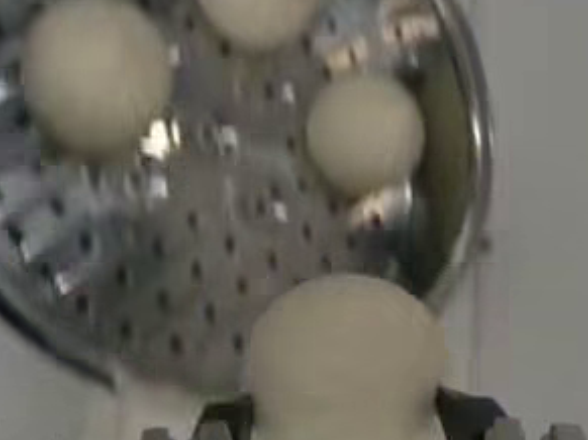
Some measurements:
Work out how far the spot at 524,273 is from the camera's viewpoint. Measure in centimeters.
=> 58.7 cm
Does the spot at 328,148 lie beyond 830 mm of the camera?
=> No
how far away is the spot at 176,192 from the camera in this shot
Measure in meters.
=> 0.372 m
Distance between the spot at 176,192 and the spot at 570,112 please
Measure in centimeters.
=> 37.9 cm
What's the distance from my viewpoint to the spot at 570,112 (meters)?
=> 0.580 m
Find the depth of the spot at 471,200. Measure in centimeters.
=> 37.2 cm
